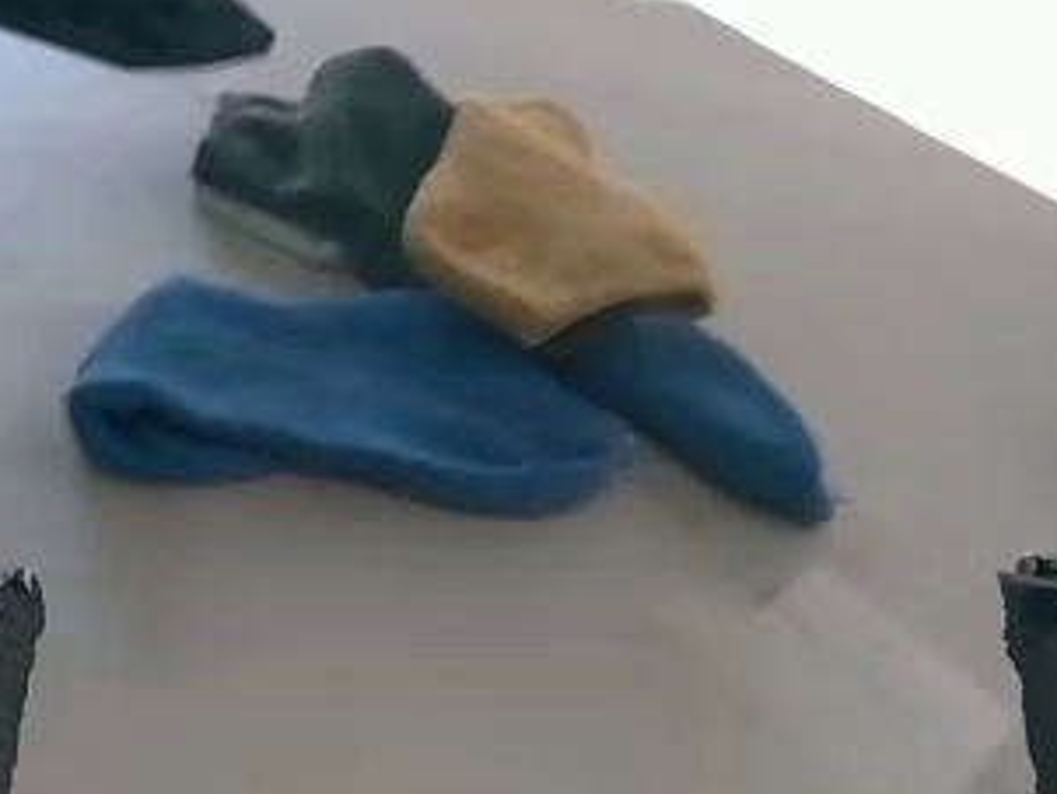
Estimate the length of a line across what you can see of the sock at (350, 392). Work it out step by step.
Physical span ≈ 13.5 cm
Edge pixels: (85, 366), (611, 418)
Span in the image = sqrt((611 - 85)^2 + (418 - 366)^2) = 529 px
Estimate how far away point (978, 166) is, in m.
0.67
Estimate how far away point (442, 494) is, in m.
0.33
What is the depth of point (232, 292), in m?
0.37
